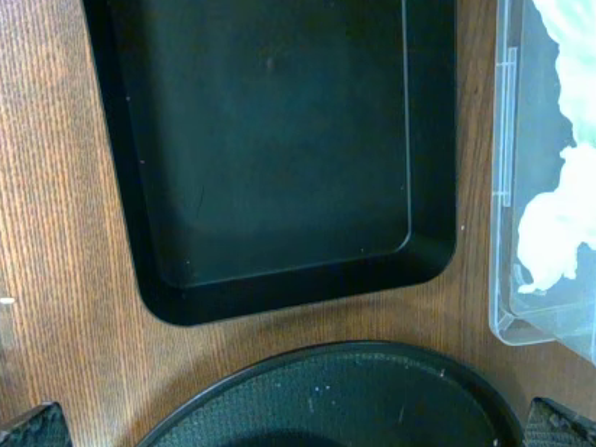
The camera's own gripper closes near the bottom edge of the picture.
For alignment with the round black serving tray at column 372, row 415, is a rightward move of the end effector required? Yes.
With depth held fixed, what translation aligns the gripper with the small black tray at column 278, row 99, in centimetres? Left: 1.4 cm / up: 3.6 cm.
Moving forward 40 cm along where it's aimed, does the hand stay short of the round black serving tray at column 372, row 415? No.
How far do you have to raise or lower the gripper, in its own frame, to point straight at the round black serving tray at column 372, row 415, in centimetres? Down: 18.7 cm.
